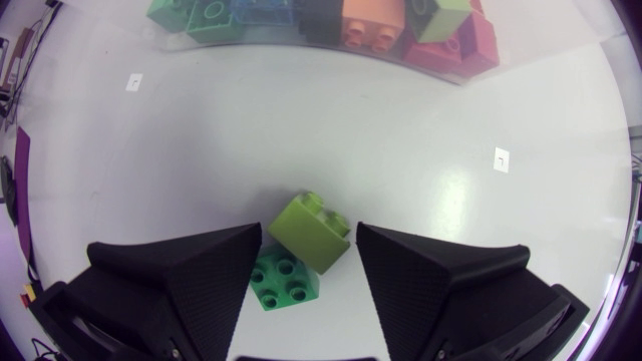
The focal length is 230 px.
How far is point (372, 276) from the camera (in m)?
0.092
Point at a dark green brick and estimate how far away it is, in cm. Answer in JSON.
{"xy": [286, 279], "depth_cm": 10.6}
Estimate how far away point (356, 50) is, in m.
0.115
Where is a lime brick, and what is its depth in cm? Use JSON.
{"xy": [309, 233], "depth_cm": 10.2}
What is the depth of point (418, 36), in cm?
8.2
